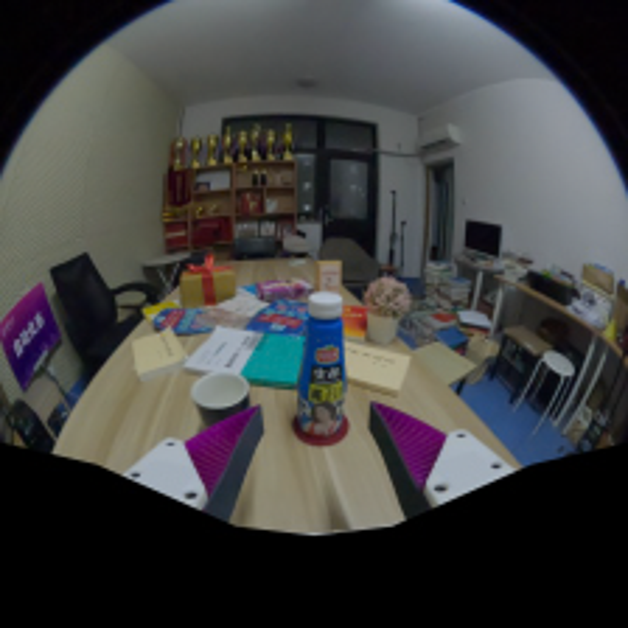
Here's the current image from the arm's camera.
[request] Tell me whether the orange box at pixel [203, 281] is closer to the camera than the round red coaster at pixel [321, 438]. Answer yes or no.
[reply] No.
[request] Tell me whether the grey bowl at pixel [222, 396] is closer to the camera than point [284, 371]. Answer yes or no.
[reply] Yes.
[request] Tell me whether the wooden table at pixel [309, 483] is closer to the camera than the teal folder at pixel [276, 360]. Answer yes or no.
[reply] Yes.
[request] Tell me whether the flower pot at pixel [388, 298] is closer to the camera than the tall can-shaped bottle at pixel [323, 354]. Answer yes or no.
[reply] No.
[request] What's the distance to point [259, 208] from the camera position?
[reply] 298.1 cm.
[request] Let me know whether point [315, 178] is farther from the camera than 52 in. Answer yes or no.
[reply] Yes.
